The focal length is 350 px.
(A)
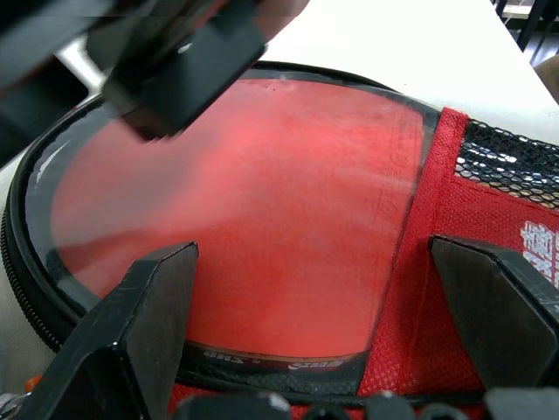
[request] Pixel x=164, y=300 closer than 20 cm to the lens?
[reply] Yep
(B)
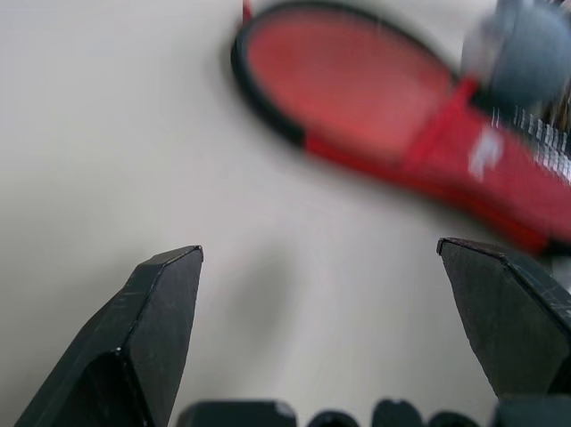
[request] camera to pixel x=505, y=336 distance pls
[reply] It's roughly 7.2 cm from the lens.
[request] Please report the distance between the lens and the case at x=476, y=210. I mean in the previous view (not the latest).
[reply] Roughly 11.4 cm.
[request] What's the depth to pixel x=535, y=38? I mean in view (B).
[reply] Pixel x=535, y=38 sits about 23.7 cm away.
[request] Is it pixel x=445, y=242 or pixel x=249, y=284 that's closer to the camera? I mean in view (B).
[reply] Pixel x=445, y=242.
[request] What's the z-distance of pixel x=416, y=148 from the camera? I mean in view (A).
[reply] Looks like 13.8 cm.
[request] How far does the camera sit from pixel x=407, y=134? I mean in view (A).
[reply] Maybe 14.4 cm.
